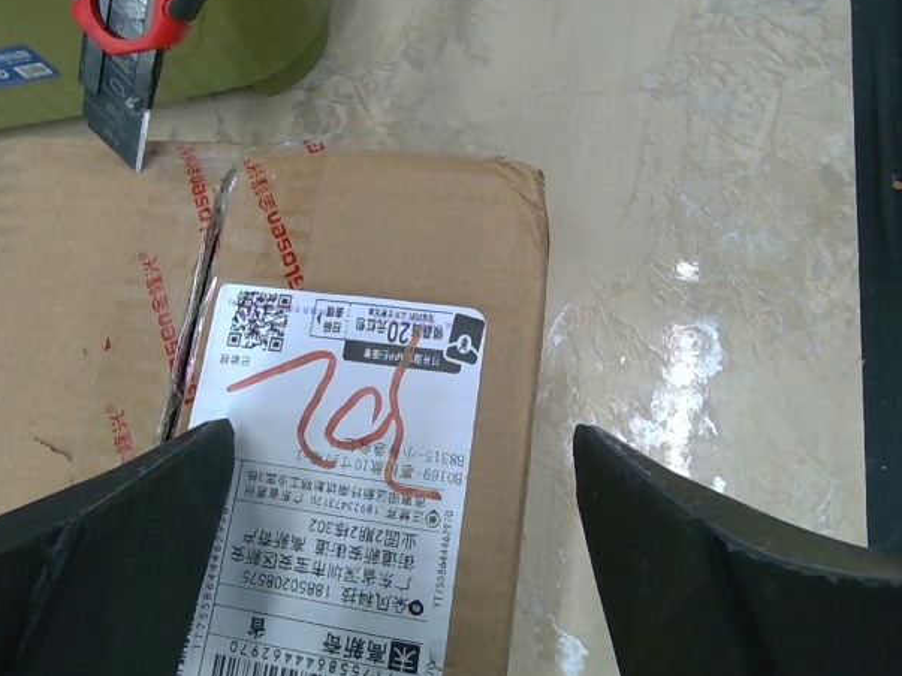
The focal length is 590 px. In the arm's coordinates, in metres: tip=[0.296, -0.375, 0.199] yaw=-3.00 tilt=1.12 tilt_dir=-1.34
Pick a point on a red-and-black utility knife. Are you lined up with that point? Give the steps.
Red-and-black utility knife: pixel (132, 18)
Where the gripper would land if lowered straight down: (400, 437)
Error right in the image ~ -0.068 m
Error up in the image ~ 0.109 m
Image right, in the arm's axes = (cos(yaw), sin(yaw)) = (cos(-3.00), sin(-3.00)) = (-0.990, -0.141)
Image up, in the arm's axes = (-sin(yaw), cos(yaw)) = (0.141, -0.990)
Move = error right * image right + error up * image up = -0.068 * (-0.990, -0.141) + 0.109 * (0.141, -0.990) = (0.083, -0.098) m
Target = tip + move = (0.296, -0.375) + (0.083, -0.098) = (0.379, -0.473) m
Length of the move = sqrt(0.083**2 + (-0.098)**2) = 0.128 m
Lined up (within 0.02 m)? 0.128 >= 0.02, so no
